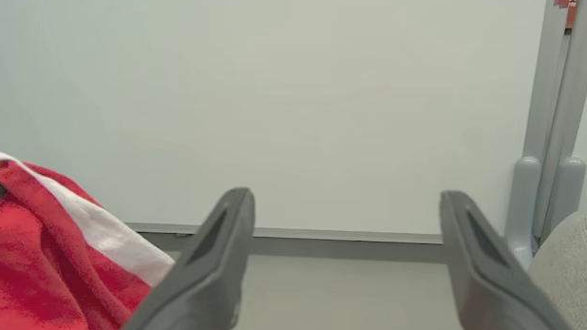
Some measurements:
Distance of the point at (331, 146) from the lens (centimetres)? About 76.4 centimetres from the camera.
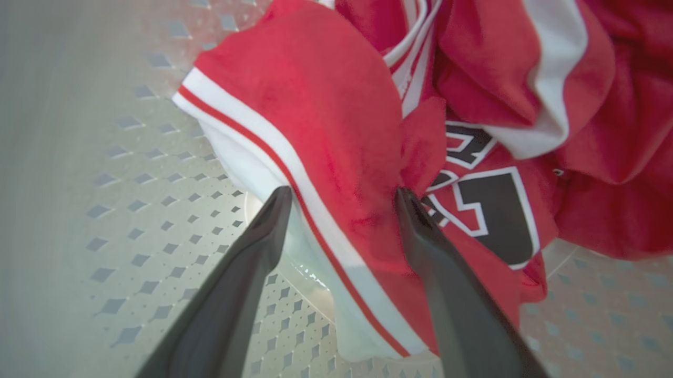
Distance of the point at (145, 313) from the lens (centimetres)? About 10.6 centimetres from the camera.
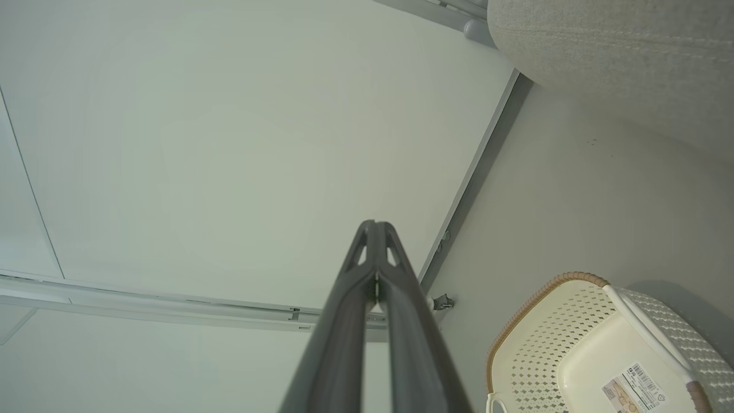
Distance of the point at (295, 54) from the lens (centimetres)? About 62.2 centimetres from the camera.
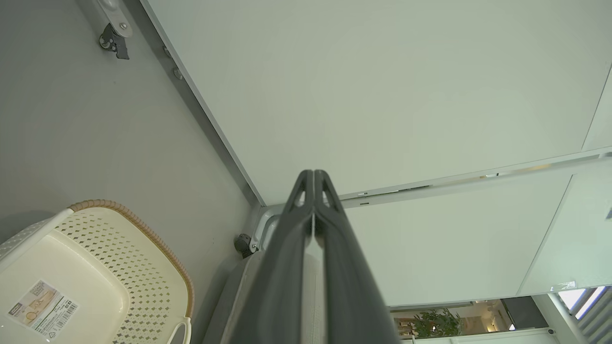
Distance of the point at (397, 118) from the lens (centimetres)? About 69.7 centimetres from the camera.
